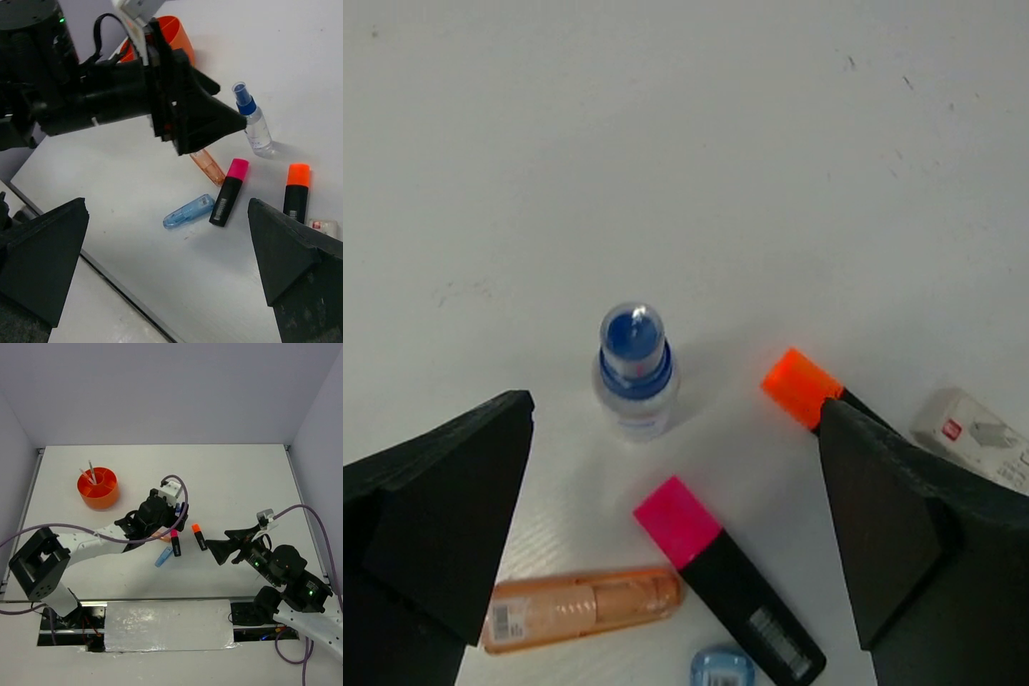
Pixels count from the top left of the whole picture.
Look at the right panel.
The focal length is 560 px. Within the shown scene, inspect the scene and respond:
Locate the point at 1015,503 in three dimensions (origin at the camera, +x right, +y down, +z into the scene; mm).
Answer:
(47, 23, 79)

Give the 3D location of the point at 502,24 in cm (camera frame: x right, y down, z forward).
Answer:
(-10.7, -18.6, 32.9)

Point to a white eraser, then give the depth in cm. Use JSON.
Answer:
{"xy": [980, 439], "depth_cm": 26.2}

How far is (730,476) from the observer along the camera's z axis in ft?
0.873

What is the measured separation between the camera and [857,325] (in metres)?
0.292

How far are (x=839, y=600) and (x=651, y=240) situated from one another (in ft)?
0.649

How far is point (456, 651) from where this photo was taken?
0.106 meters

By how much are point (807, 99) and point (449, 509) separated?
0.309 meters

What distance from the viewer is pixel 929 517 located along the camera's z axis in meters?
0.077

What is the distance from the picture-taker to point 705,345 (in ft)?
0.929

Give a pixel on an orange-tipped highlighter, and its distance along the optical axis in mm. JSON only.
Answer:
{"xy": [801, 389], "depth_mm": 265}

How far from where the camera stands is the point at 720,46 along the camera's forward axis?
33.6 centimetres

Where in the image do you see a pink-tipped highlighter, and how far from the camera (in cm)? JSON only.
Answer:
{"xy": [724, 579], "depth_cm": 23.9}

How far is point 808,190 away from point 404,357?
0.227 meters

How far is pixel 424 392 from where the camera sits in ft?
0.875

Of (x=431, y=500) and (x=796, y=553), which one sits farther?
(x=796, y=553)

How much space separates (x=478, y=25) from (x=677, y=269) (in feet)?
0.626

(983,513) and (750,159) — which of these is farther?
(750,159)

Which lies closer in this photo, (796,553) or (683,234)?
(796,553)

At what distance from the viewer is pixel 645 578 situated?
24.4cm

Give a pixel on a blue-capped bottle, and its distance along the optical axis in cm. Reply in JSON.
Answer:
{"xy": [634, 370], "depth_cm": 16.1}

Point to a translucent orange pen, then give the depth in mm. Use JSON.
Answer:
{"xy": [581, 607], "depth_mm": 235}
